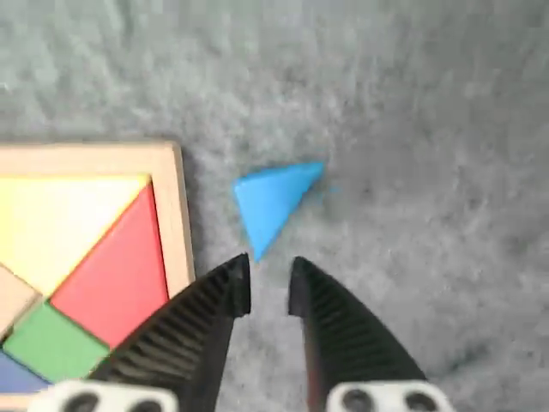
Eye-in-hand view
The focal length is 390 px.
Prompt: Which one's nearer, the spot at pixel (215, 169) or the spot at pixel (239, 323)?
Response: the spot at pixel (215, 169)

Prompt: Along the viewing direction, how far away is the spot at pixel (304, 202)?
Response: 15 cm

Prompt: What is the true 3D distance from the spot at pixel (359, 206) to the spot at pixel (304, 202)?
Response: 2 cm

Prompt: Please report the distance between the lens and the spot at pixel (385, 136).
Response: 14 cm

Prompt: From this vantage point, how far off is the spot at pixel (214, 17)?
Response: 13 cm

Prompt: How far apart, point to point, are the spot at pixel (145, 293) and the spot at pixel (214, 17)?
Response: 11 cm

